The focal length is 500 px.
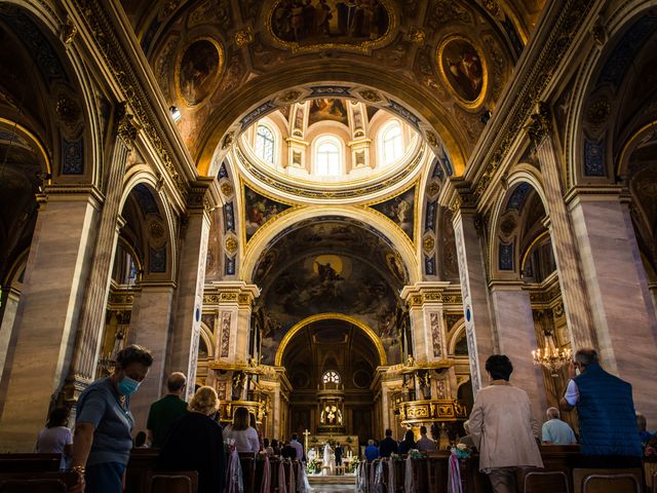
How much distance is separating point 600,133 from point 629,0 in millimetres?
2073

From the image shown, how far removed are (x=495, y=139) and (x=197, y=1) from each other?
6.86 m

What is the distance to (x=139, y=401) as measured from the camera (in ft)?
32.5

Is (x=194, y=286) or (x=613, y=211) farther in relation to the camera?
(x=194, y=286)

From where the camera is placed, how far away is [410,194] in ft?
66.4

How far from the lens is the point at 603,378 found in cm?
361

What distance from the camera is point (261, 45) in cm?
1238

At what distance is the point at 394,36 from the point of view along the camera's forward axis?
12.2 meters

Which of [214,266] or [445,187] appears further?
[214,266]

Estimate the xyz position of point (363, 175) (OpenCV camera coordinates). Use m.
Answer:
(1.57, -3.17, 22.05)

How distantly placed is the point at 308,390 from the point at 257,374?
1602 cm

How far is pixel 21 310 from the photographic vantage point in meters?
6.72

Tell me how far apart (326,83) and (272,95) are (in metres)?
1.50

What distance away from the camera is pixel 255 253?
67.2ft

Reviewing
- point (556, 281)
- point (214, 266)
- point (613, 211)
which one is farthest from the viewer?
point (214, 266)

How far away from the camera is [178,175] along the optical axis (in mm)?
11500

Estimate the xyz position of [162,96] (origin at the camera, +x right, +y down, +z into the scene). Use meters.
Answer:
(-3.27, -2.97, 9.81)

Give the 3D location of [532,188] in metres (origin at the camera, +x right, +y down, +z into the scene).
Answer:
(4.34, -1.23, 10.58)

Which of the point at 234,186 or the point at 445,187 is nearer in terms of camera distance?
the point at 445,187

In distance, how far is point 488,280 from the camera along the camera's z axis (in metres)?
11.6

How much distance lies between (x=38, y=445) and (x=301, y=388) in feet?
103

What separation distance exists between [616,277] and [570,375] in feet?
31.9

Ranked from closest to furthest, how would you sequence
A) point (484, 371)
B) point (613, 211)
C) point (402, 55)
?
point (613, 211) → point (484, 371) → point (402, 55)
